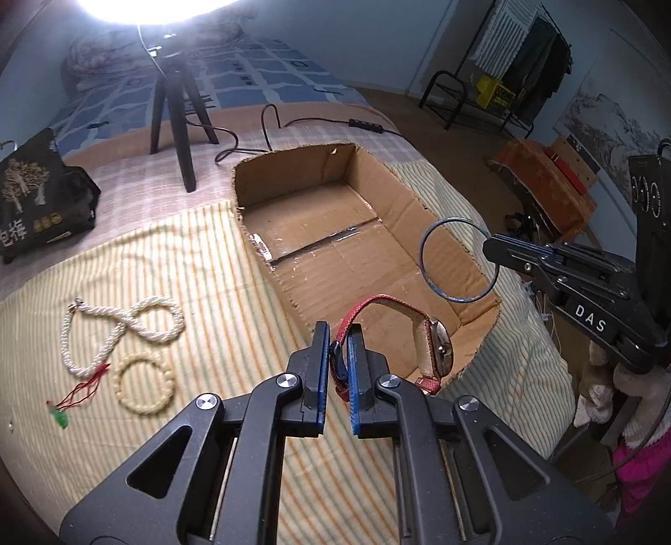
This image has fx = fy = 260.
- Is the point at (191, 312) less than 20 inches out from the lens?
a. No
b. Yes
- b
- the point at (394, 433) vs the point at (404, 257), which is further away
a. the point at (404, 257)
b. the point at (394, 433)
- a
- Which one is less deep in the scene, the point at (467, 306) or the point at (291, 475)?
a. the point at (467, 306)
b. the point at (291, 475)
- b
- Is it the case that the point at (183, 349) lies farther from the camera than the point at (336, 278)?
a. Yes
b. No
- b
- Give me the direct distance from the point at (291, 475) to the point at (336, 278).
a. 7 inches
b. 3 inches
c. 5 inches
- a
- How long would a straight line from the point at (394, 433) to the point at (183, 349) be?
a. 15 inches
b. 7 inches
- b
- Work out how far the point at (404, 257) is from the point at (191, 312).
a. 19 inches
b. 9 inches
- b
